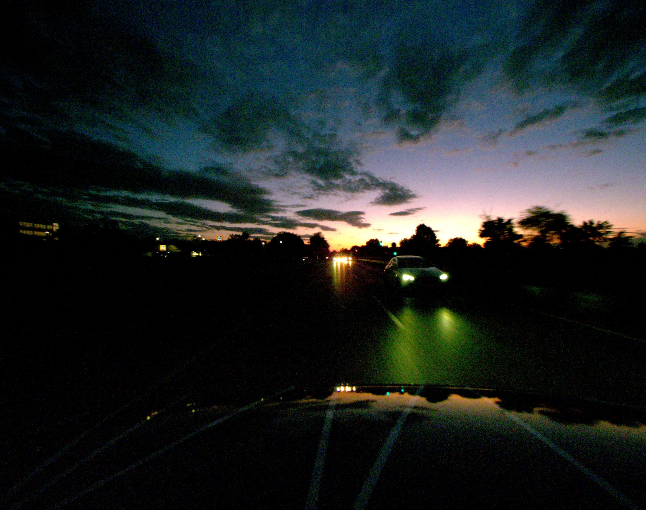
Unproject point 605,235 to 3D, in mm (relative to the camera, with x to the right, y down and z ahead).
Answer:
(85391, -5541, 67666)

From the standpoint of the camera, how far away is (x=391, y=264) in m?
12.5

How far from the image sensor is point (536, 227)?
24.3 meters

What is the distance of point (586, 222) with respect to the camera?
7030 cm

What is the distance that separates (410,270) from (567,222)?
23328mm

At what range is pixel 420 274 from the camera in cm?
1057

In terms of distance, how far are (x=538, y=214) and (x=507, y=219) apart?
18.6ft

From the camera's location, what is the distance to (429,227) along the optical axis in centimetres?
7693

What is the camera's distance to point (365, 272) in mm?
22735

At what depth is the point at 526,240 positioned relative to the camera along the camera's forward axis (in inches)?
1030

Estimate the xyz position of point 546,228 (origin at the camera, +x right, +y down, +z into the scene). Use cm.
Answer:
(2378, -267, 2426)

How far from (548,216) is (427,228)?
53.9 meters

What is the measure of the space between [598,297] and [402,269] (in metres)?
6.96

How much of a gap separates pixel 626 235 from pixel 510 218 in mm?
70617

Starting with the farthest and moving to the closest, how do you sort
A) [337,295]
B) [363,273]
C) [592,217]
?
1. [592,217]
2. [363,273]
3. [337,295]

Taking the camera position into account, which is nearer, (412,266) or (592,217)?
(412,266)

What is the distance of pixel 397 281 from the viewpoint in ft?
35.2

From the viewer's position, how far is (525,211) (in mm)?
25679

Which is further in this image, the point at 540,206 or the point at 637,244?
the point at 637,244

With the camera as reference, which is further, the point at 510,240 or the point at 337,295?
the point at 510,240

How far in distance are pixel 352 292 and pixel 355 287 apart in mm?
1613

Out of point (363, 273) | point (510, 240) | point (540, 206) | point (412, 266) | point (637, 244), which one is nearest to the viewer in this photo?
point (412, 266)

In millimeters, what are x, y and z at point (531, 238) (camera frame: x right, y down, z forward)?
(24585, -1865, 26916)
